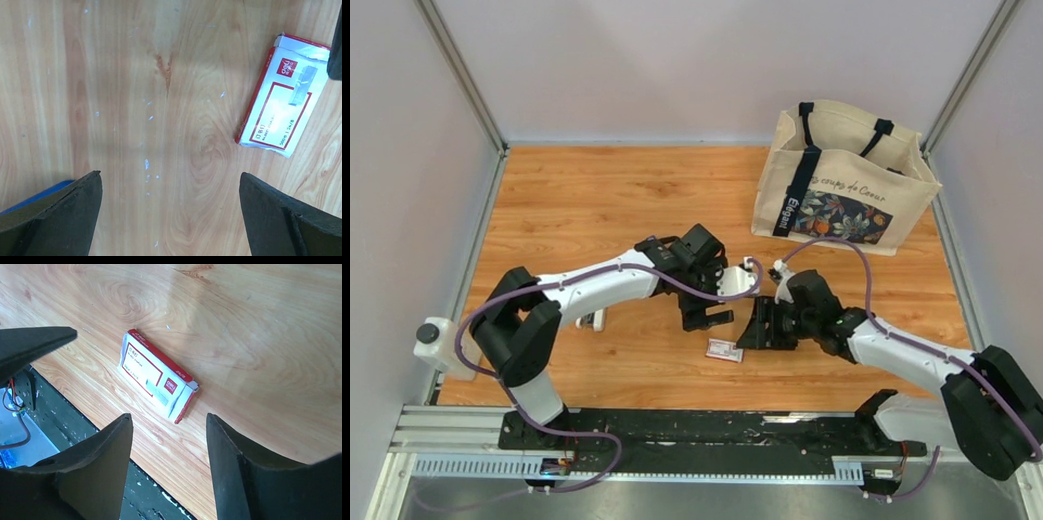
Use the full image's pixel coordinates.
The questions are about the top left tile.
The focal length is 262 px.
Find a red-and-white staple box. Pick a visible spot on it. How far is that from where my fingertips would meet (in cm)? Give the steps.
Where the fingertips would meet: pixel (170, 177), depth ≈ 14.9 cm
Red-and-white staple box: pixel (281, 96), depth ≈ 17.0 cm
Forward = object depth − fingertip depth = 17.0 − 14.9 = 2.1 cm
Right of the fingertips ≈ 7.3 cm
Down from the fingertips ≈ -5.0 cm
Straight-line distance = √(forward² + right² + down²) = √(2.1² + 7.3² + (-5.0)²) = 9.1 cm
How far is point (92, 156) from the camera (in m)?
0.208
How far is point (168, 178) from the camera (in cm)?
21.0
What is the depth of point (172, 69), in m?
0.180
